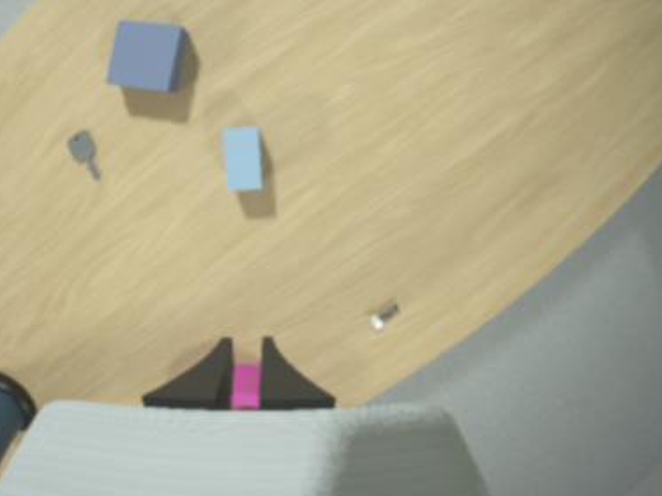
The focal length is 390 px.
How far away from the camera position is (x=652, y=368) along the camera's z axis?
5.648 feet

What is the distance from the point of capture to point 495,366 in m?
1.39

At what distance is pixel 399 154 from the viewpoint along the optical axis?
0.33 metres

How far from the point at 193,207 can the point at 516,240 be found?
32.0 centimetres

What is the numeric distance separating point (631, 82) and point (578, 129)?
121 millimetres

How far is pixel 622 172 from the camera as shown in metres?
0.38

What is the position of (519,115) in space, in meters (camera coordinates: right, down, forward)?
(0.186, -0.126, 0.331)

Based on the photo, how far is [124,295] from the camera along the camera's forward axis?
1.068ft

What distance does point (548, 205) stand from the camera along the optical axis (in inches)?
14.56

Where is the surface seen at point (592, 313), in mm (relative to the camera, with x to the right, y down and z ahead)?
(1148, 278, 1409)

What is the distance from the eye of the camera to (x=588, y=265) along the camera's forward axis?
4.304ft

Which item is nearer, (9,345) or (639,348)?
(9,345)

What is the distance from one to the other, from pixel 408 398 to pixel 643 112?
124.1cm

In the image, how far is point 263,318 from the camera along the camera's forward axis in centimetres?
35.7
